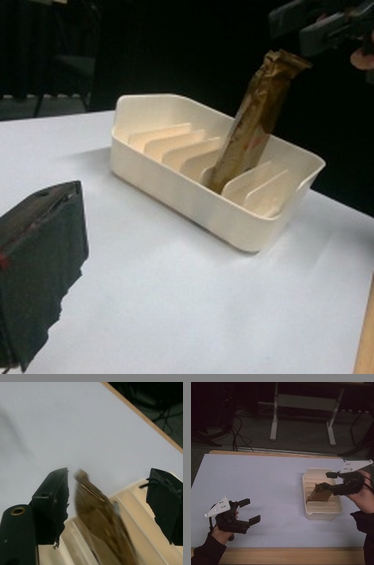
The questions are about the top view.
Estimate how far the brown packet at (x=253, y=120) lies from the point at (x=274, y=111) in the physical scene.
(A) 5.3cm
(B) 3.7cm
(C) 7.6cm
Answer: B
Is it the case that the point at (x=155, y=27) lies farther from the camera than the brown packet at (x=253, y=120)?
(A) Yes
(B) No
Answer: A
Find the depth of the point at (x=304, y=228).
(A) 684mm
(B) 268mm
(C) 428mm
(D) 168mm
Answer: C
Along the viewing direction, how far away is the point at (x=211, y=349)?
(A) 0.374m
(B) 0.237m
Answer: B
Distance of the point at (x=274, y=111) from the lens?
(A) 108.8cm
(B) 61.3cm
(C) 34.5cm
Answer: C
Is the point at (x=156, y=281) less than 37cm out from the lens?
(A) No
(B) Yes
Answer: B
